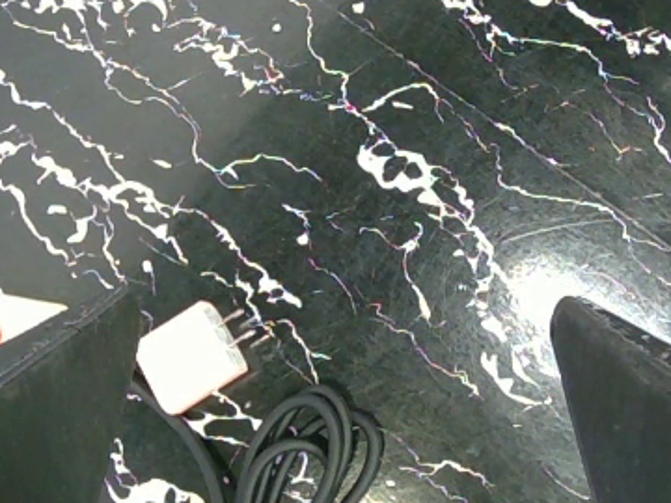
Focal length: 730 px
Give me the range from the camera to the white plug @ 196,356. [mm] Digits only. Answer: 369
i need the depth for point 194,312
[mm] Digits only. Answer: 374
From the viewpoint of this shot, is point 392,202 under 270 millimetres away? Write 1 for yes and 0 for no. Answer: 0
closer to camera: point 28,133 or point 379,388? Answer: point 379,388
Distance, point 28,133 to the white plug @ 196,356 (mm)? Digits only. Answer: 183
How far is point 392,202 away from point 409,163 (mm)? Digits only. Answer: 23
